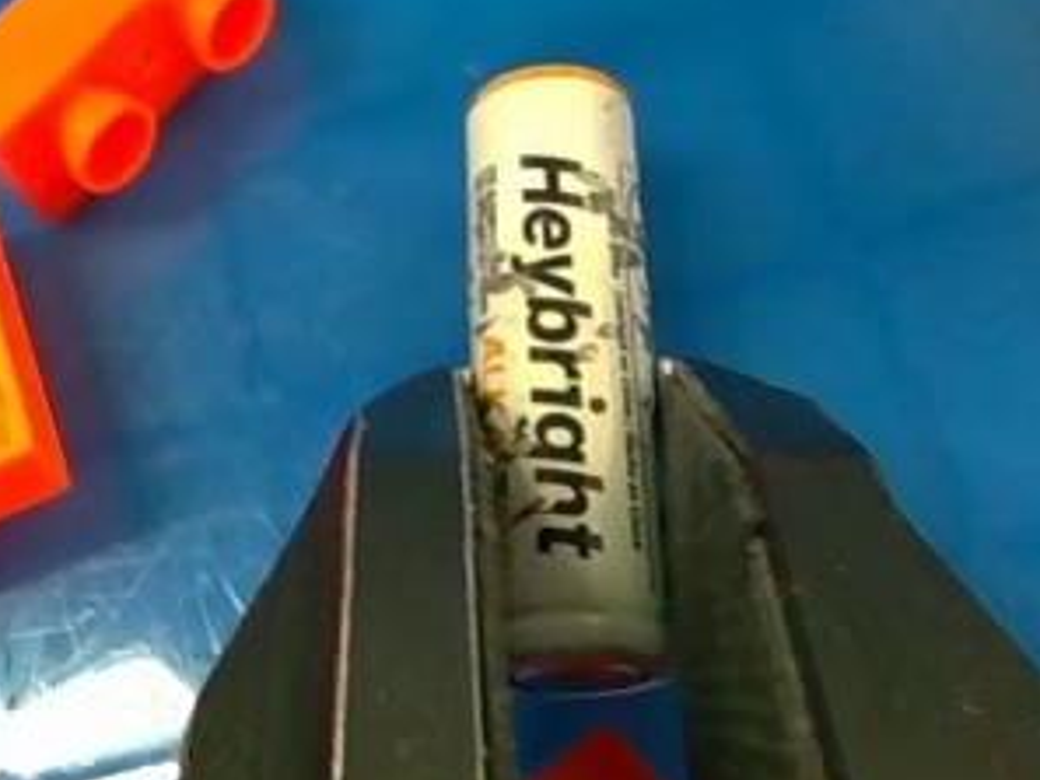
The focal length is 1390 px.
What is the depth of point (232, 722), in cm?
6.8
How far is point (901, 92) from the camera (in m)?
0.129
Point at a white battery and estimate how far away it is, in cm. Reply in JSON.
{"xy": [562, 355], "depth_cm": 9.9}
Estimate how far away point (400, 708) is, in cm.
6.5
